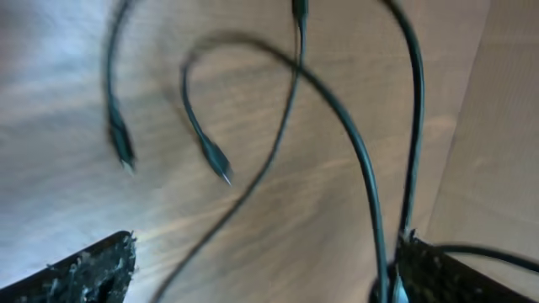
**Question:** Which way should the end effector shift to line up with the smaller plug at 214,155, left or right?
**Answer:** left

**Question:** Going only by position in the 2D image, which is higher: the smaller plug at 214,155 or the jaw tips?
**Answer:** the smaller plug at 214,155

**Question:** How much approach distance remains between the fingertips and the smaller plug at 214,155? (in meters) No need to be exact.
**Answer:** 0.13 meters

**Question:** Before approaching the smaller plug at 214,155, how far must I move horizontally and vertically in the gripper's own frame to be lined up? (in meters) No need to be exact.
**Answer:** 0.05 meters to the left / 0.03 meters down

